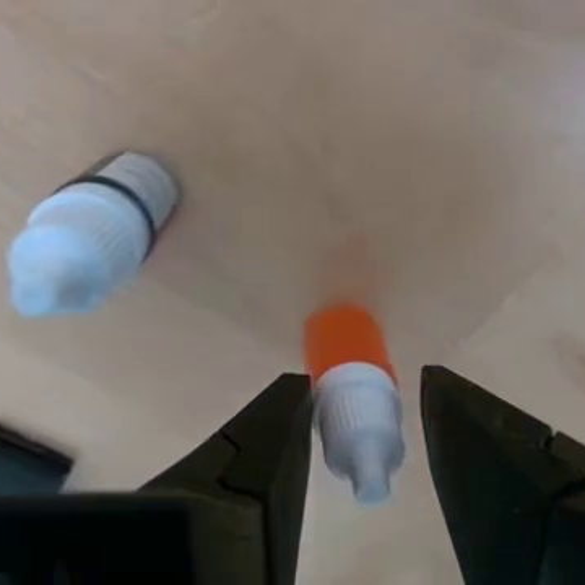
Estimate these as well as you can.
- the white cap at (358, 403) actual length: 1 inch.
